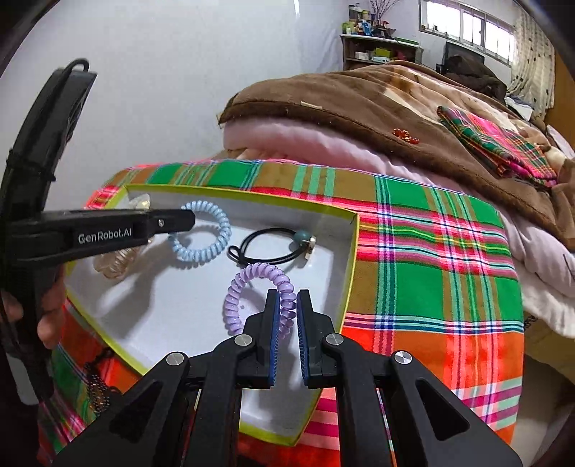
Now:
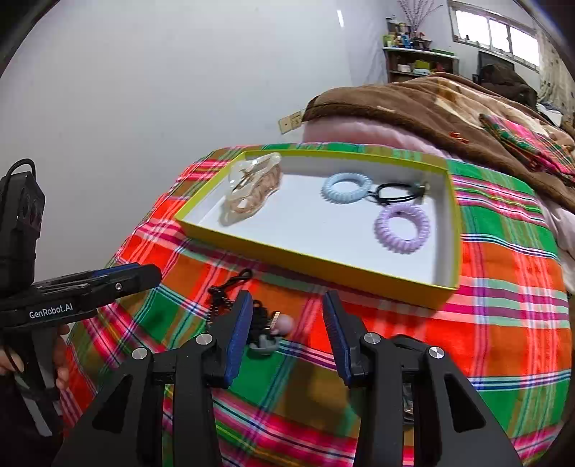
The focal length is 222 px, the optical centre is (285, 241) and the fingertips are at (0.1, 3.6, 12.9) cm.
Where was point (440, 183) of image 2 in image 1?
[345, 229]
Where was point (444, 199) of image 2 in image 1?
[348, 256]
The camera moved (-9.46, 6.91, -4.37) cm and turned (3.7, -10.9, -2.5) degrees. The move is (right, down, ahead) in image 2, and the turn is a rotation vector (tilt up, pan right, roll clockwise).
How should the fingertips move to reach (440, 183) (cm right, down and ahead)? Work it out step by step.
Match in image 1: (345, 229)
Lens distortion: too large to triangulate
Depth ≈ 19.2 cm
Right of the camera ≈ 16.8 cm
Down from the camera ≈ -6.3 cm
Offset = (right, down, depth) - fingertips = (16.8, -6.3, 19.2) - (0.1, 3.6, 12.9) = (16.7, -9.9, 6.3) cm
Between the fingers? no
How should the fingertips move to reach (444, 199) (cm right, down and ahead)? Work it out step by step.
Match in image 1: (348, 256)
Lens distortion: too large to triangulate
Depth ≈ 18.2 cm
Right of the camera ≈ 16.4 cm
Down from the camera ≈ -4.3 cm
Offset = (right, down, depth) - fingertips = (16.4, -4.3, 18.2) - (0.1, 3.6, 12.9) = (16.3, -7.9, 5.3) cm
Between the fingers? no
